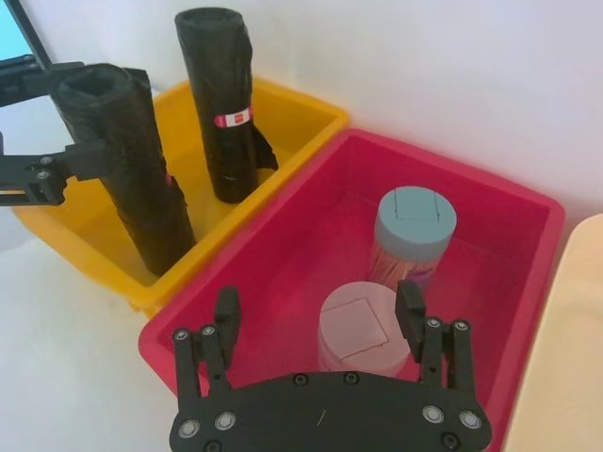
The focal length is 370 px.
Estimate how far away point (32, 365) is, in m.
0.258
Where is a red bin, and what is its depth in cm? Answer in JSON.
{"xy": [284, 236], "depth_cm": 28.3}
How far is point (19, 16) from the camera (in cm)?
57.2
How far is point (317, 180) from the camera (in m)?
0.295
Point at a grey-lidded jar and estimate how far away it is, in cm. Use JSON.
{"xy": [415, 220], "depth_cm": 23.0}
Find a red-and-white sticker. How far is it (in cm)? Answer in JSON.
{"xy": [236, 119], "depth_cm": 28.9}
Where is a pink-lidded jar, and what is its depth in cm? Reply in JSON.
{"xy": [364, 324], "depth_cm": 18.6}
